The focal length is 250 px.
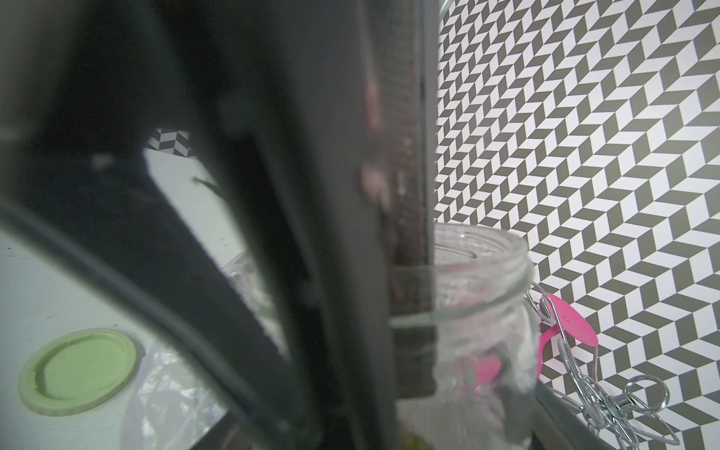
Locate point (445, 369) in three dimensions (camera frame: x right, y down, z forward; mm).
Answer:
(24, 40, 77)

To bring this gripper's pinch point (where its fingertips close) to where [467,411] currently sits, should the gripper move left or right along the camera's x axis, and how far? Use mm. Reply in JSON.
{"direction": "right", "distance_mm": 27}

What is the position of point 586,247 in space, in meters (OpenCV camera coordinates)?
(0.308, 0.022, 0.355)

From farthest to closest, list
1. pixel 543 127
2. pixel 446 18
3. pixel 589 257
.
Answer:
pixel 446 18
pixel 543 127
pixel 589 257

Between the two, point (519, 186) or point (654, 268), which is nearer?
point (654, 268)

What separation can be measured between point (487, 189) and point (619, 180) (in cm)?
17.4

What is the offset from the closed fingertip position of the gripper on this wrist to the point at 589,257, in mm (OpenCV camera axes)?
(308, -16, 256)

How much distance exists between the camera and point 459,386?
77 millimetres

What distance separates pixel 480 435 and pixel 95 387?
407mm

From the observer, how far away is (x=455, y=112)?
53.6 centimetres

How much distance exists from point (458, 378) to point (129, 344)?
41.3cm

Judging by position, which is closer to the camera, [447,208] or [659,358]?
[659,358]

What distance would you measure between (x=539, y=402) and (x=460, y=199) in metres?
0.473

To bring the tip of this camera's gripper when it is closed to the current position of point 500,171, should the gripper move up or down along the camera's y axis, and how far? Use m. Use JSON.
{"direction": "up", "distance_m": 0.150}

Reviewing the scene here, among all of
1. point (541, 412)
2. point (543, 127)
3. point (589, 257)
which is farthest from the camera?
point (543, 127)

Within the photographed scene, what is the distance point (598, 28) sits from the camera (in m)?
0.385

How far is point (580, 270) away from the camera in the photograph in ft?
1.169

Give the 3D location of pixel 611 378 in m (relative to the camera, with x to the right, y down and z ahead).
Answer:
(0.306, 0.174, 0.317)

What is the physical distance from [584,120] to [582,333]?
29.1 cm

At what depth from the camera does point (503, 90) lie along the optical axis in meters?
0.473

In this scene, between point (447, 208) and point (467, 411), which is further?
point (447, 208)

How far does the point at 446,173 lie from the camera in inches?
21.02

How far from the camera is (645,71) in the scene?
34.1 centimetres

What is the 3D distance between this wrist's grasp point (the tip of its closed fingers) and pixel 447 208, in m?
0.466

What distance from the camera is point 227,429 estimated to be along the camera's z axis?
61mm

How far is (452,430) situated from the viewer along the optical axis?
67 millimetres

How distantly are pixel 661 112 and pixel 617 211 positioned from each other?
0.420 ft
